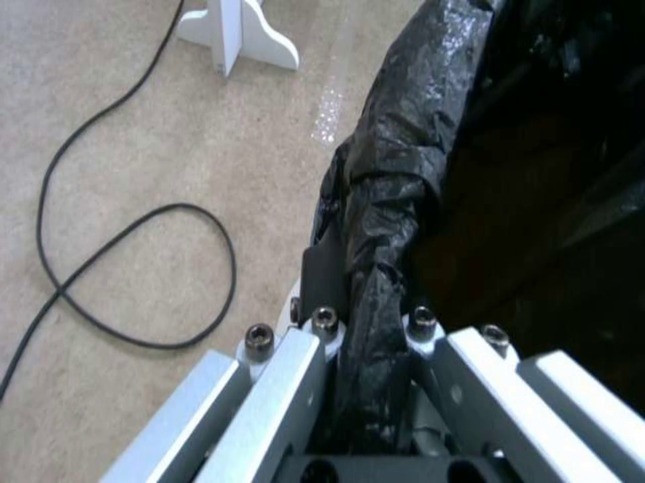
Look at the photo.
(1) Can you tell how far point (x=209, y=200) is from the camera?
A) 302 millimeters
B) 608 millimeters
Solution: B
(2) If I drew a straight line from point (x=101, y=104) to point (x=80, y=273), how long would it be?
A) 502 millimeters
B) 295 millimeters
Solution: B
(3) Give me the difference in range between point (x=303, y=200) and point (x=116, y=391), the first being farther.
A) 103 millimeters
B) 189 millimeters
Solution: B
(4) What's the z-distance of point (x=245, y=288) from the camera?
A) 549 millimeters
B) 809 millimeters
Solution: A
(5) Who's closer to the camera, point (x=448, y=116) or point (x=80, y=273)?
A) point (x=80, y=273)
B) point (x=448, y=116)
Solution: B
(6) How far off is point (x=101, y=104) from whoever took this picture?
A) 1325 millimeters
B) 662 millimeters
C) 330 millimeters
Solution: B
